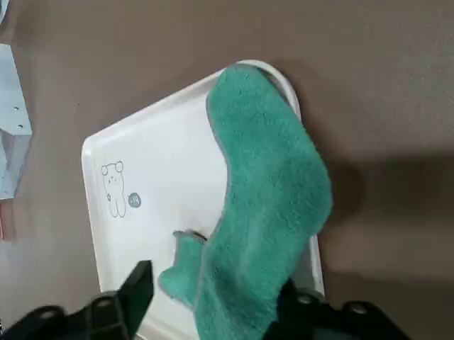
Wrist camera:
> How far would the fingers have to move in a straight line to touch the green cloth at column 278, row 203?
about 6.1 cm
